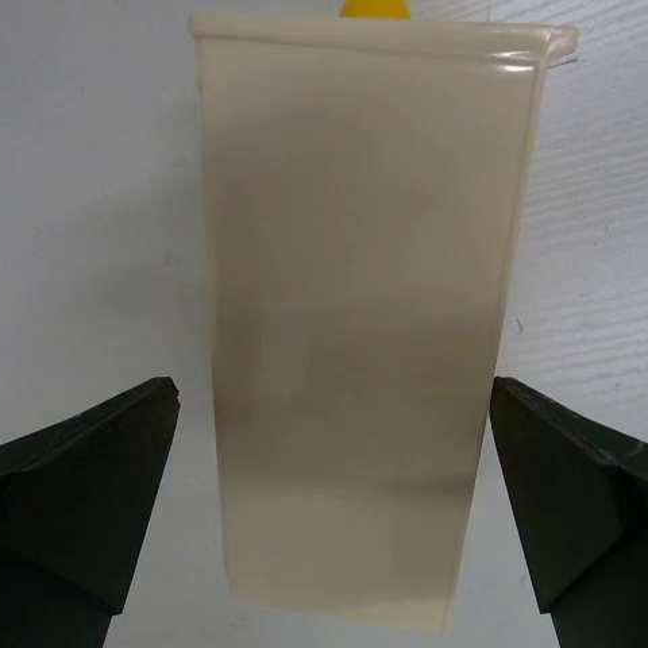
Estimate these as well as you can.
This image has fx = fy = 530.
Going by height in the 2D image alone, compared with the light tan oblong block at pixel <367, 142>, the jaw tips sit lower.
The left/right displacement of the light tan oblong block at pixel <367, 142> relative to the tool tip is 1 cm right.
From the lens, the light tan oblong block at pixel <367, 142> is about 11 cm away.
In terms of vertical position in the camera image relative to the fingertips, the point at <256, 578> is further down.
